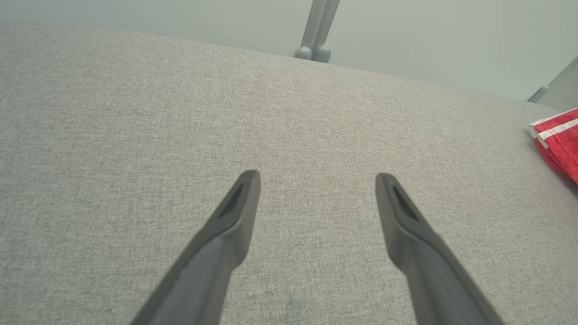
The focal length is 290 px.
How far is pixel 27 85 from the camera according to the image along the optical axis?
237 mm

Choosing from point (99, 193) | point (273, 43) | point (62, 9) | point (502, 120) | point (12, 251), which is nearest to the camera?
point (12, 251)

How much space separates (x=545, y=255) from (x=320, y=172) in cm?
22.7

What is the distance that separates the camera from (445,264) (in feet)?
0.22

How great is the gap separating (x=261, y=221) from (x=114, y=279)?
9.3 cm

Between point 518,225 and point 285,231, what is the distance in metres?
0.23

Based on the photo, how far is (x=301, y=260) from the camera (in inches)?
7.63

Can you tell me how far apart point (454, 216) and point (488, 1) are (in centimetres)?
71.4

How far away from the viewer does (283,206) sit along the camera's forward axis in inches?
8.49

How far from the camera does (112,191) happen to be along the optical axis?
0.19 meters

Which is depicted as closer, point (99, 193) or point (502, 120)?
point (99, 193)

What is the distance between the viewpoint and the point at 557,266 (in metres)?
0.24

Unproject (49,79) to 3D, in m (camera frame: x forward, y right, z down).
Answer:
(0.246, -0.202, -0.071)

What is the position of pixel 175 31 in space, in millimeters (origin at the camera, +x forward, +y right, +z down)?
(567, -218, -255)

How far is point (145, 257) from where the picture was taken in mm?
173

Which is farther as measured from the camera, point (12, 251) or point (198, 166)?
point (198, 166)

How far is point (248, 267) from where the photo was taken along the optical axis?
18.3cm

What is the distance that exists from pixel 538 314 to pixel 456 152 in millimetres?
169

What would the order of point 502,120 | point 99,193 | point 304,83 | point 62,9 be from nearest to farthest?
point 99,193 → point 304,83 → point 502,120 → point 62,9

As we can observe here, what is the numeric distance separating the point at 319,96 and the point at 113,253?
240 millimetres

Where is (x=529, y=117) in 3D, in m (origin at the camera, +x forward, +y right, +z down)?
(0.442, 0.398, -0.075)

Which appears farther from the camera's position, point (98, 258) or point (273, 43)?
point (273, 43)

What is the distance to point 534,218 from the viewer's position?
0.893 feet
